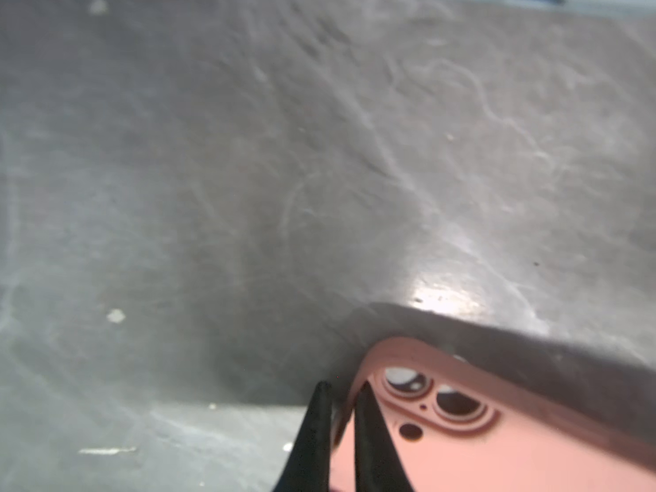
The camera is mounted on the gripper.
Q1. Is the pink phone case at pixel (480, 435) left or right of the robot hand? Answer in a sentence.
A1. Compared with the jaws, the pink phone case at pixel (480, 435) is off to the right.

